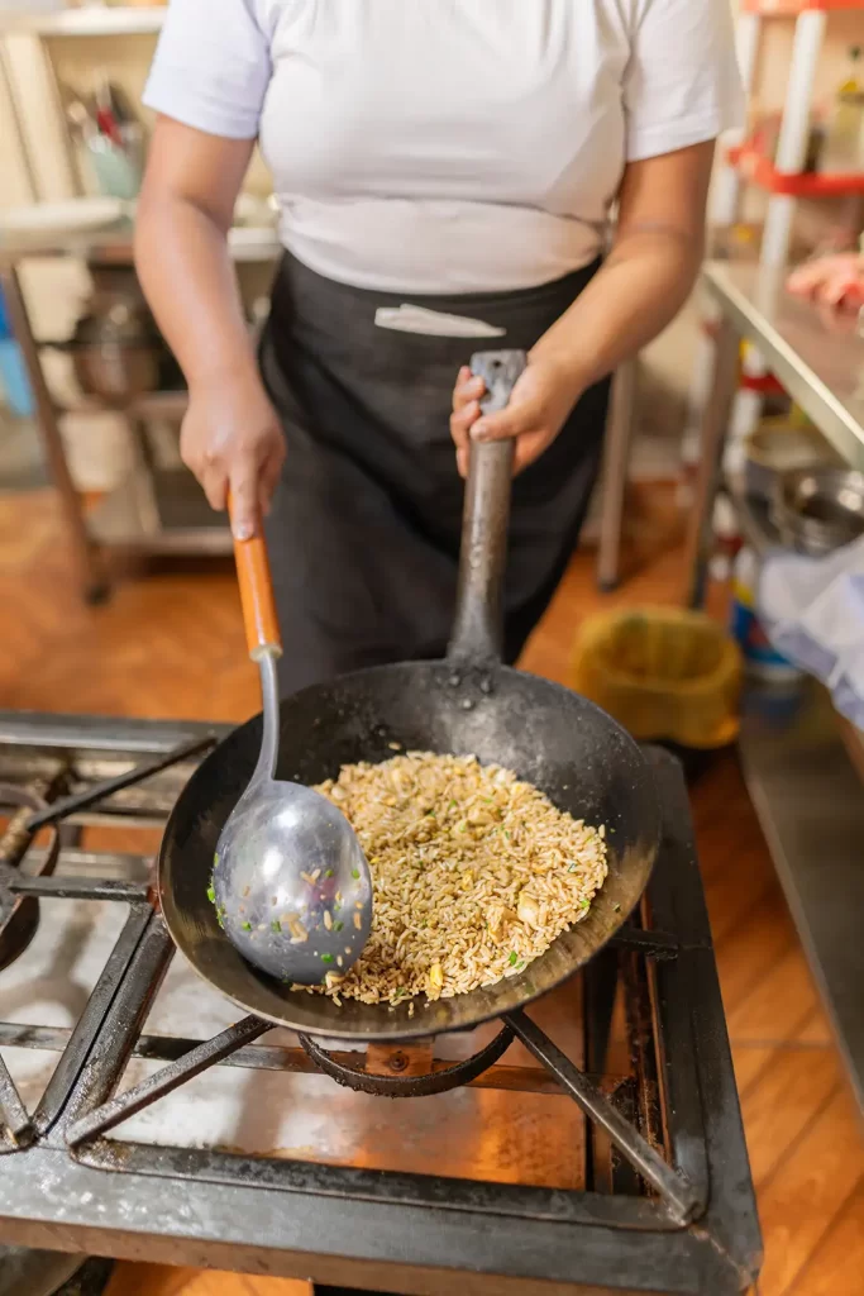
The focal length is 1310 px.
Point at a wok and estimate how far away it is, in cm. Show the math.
Pixel: (433, 724)
Opposite edges: (252, 1010), (521, 362)
Size in the image = sqrt((521 - 252)^2 + (1010 - 362)^2) = 702 px
Actual size ≈ 58.2 cm
Distance = focal length * actual size / size in the image = 1310 * 58.2 / 702 = 108.6 cm
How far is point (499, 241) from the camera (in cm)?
116.4
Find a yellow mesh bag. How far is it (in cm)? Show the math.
Pixel: (660, 673)
Opposite edges: (578, 638), (736, 708)
Size in the image = sqrt((736 - 578)^2 + (708 - 638)^2) = 173 px
Actual size ≈ 23.9 cm
Distance = focal length * actual size / size in the image = 1310 * 23.9 / 173 = 181.0 cm
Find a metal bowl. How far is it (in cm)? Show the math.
Pixel: (783, 454)
Opposite edges: (744, 471), (824, 438)
Size in the image = sqrt((824 - 744)^2 + (471 - 438)^2) = 87 px
Actual size ≈ 12.0 cm
Distance = focal length * actual size / size in the image = 1310 * 12.0 / 87 = 180.7 cm
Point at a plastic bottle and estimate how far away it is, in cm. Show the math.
Pixel: (754, 630)
Opposite edges: (739, 551), (774, 684)
Size in the image = sqrt((774 - 739)^2 + (684 - 551)^2) = 138 px
Actual size ≈ 19.2 cm
Distance = focal length * actual size / size in the image = 1310 * 19.2 / 138 = 182.3 cm
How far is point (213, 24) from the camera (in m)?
1.10
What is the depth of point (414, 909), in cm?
99.5
